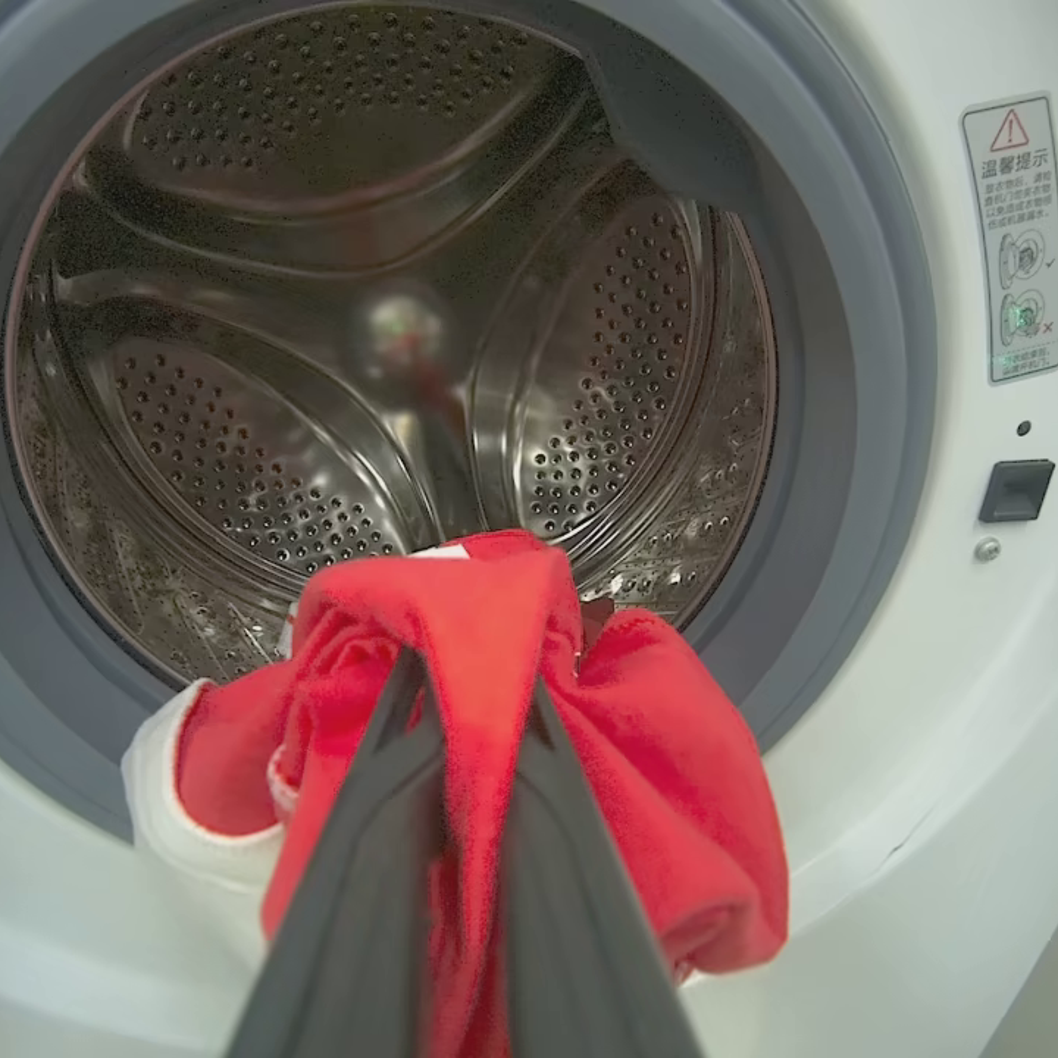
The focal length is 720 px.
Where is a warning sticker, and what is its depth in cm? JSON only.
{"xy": [1005, 130], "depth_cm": 19.1}
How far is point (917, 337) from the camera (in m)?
0.214
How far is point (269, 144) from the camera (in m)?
0.481
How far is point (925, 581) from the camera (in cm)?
25.8
